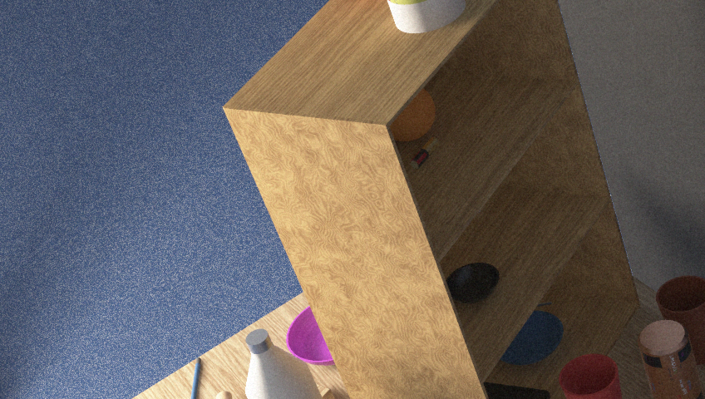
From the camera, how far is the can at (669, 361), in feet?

6.2 ft

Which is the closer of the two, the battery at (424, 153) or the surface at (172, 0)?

The battery at (424, 153)

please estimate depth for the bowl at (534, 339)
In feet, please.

7.0 ft

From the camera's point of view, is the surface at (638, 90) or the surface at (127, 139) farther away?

The surface at (127, 139)

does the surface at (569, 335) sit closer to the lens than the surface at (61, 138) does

Yes

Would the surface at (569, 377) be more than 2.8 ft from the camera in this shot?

Yes

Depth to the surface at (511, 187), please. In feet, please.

7.0 ft

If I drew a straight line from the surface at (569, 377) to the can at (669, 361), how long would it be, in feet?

0.4 ft

